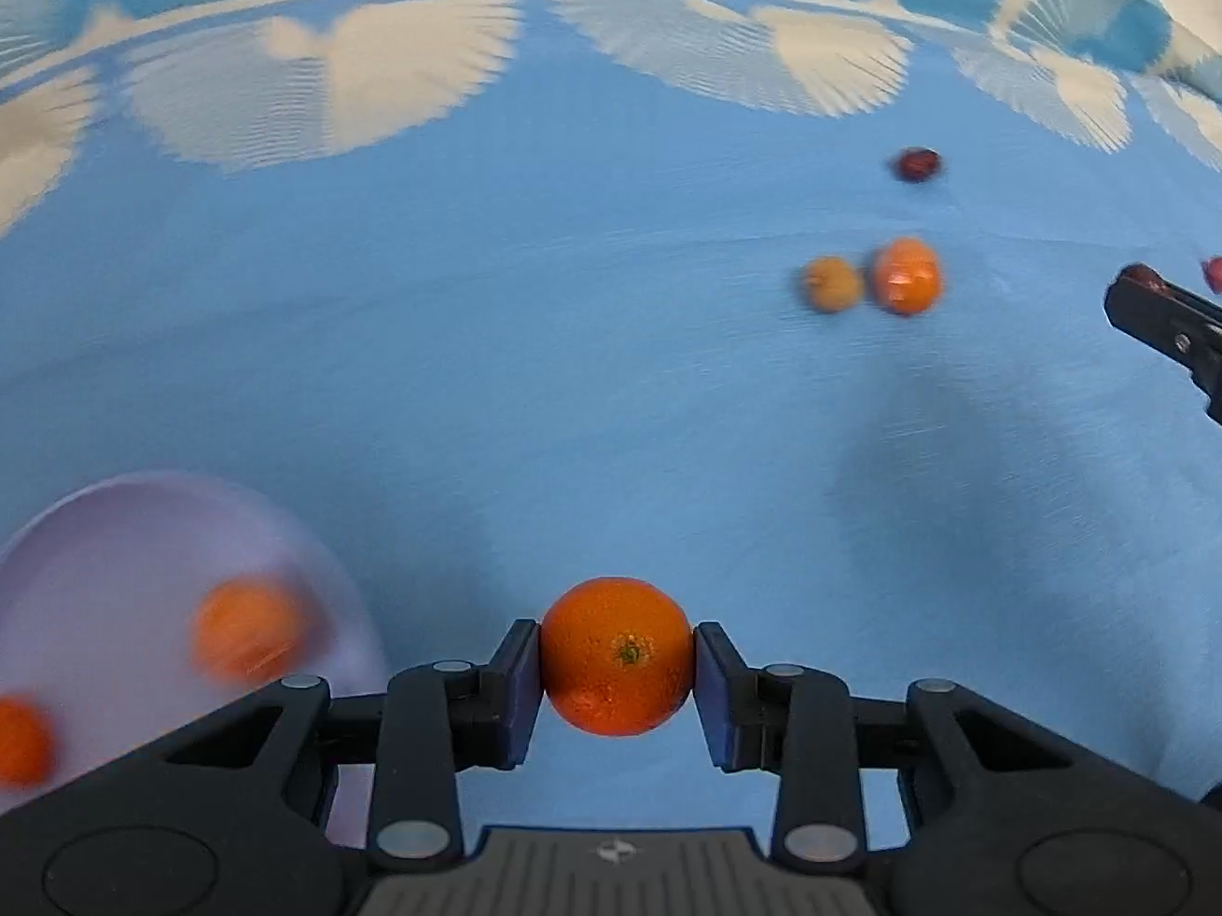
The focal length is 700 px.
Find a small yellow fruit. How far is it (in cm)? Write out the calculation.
Position in the image: (830, 282)
Edges: (817, 258), (845, 310)
Size in the image = sqrt((845 - 817)**2 + (310 - 258)**2) = 59 px
Physical size ~ 2.8 cm
Depth = focal length * physical size / size in the image = 700 * 2.8 / 59 = 33.2 cm
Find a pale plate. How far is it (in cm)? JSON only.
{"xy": [119, 529], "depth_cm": 22.0}
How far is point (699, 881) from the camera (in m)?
0.06
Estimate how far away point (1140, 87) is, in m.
0.52
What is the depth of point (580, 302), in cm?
30.6
